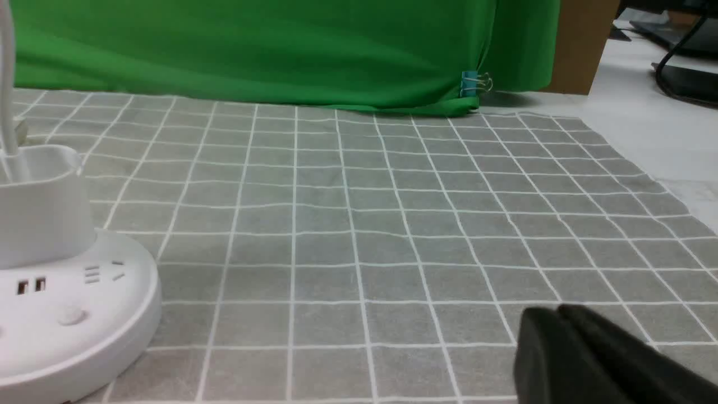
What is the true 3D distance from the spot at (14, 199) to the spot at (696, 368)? Around 0.422 metres.
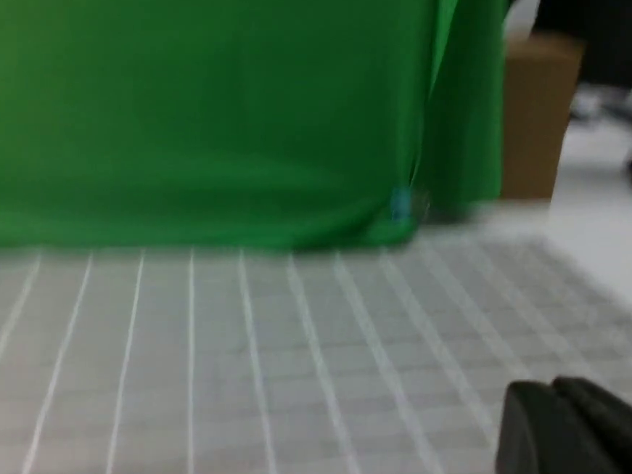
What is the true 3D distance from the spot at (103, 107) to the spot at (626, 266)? Around 0.502 metres.
